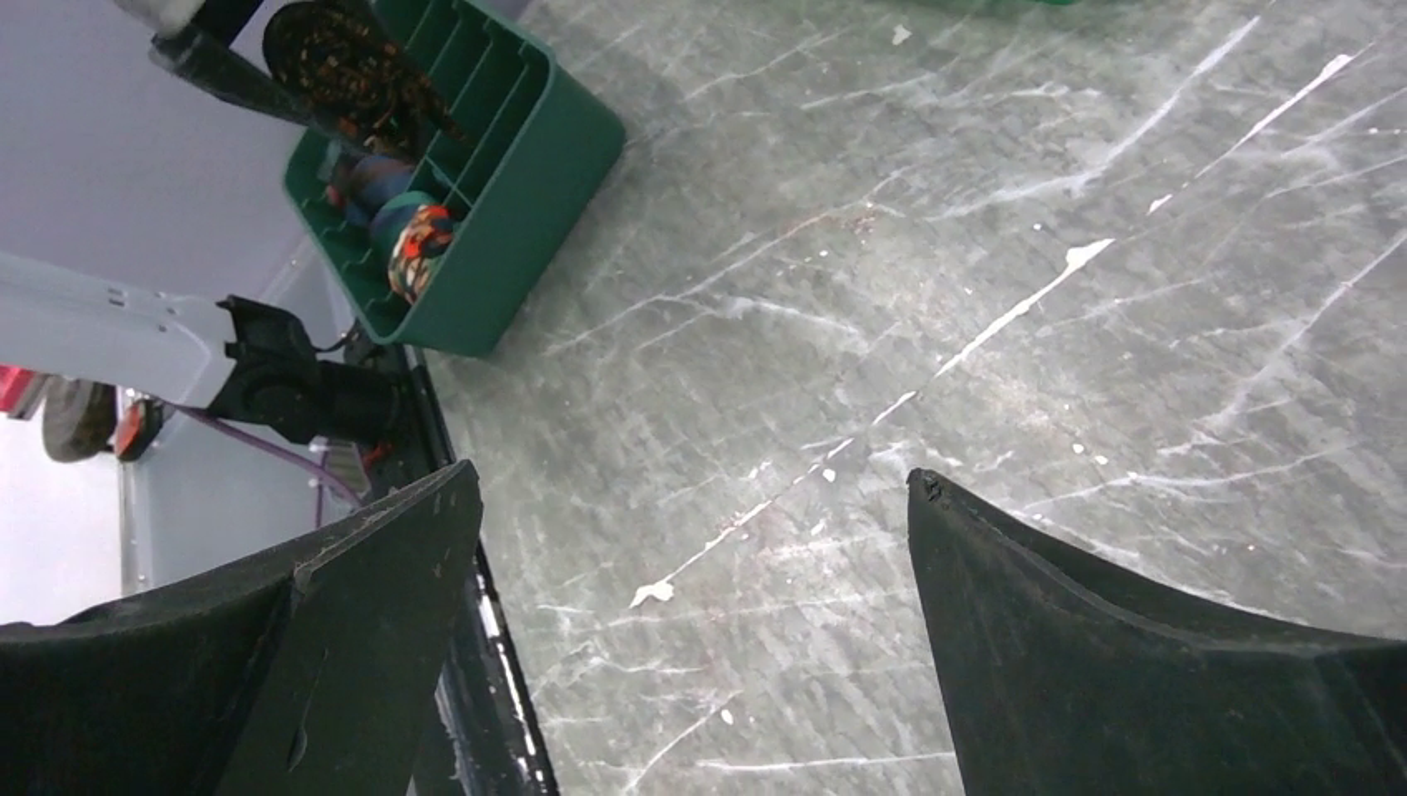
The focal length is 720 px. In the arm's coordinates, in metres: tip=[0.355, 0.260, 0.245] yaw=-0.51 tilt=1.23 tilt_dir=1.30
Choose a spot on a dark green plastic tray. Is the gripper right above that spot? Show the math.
Dark green plastic tray: at (515, 183)
Spot straight below the gripper: (979, 552)
Gap right in the picture ≈ -0.261 m
Gap up in the picture ≈ 0.246 m
Picture right, in the arm's axes = (cos(yaw), sin(yaw)) = (cos(-0.51), sin(-0.51)) = (0.873, -0.488)
Picture up, in the arm's axes = (-sin(yaw), cos(yaw)) = (0.488, 0.873)
Move = gap right × picture right + gap up × picture up = -0.261 × (0.873, -0.488) + 0.246 × (0.488, 0.873) = (-0.108, 0.342) m
Target = tip + move = (0.355, 0.260) + (-0.108, 0.342) = (0.247, 0.602) m
Distance to move = √((-0.108)² + 0.342²) = 0.359 m
Lined up (within 0.02 m)? 0.359 ≥ 0.02, so no
